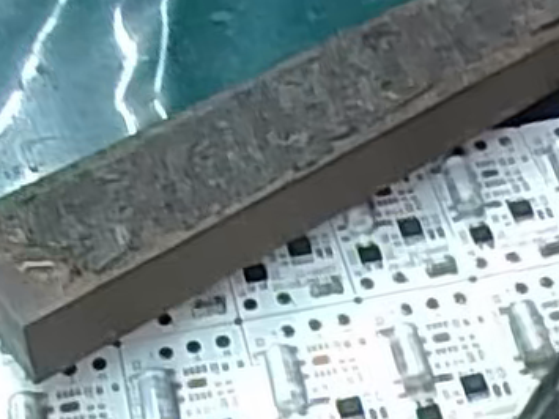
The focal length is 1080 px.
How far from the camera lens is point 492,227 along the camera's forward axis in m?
0.242

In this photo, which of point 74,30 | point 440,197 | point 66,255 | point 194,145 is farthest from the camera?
point 74,30

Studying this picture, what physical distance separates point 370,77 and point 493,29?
3.4 cm

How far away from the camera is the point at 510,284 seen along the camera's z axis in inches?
9.18

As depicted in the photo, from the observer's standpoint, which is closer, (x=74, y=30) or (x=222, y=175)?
(x=222, y=175)

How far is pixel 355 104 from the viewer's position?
231 mm

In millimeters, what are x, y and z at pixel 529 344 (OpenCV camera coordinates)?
(50, 27, 219)

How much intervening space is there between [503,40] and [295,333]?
8.2 cm

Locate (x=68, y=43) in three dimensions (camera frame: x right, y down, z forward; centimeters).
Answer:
(-5.4, -4.2, 27.5)

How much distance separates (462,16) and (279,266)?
73 millimetres

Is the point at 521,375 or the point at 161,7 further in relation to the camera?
the point at 161,7

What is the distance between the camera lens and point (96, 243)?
0.661 feet

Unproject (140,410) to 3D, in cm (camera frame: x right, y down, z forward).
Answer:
(-2.7, 3.9, 21.0)

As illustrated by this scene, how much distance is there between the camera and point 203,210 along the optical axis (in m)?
0.209

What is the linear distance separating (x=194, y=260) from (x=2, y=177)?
0.209ft

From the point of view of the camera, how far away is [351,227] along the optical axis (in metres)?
0.240

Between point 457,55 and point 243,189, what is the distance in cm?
6.4

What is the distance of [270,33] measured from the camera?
0.918 feet

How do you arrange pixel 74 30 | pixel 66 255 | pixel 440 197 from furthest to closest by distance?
pixel 74 30 > pixel 440 197 > pixel 66 255

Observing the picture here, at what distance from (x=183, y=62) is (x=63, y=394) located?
0.096 metres

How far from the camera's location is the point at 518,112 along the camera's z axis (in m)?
0.257

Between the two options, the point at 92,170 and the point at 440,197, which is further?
the point at 440,197

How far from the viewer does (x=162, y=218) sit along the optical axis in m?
0.207
